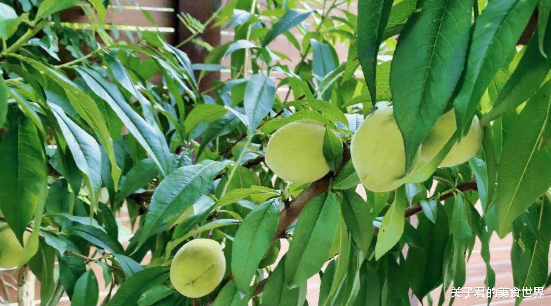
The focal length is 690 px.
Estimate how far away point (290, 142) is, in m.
0.575
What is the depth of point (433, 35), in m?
0.423
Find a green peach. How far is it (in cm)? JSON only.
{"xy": [379, 151], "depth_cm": 49.0}
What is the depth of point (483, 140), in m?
0.498
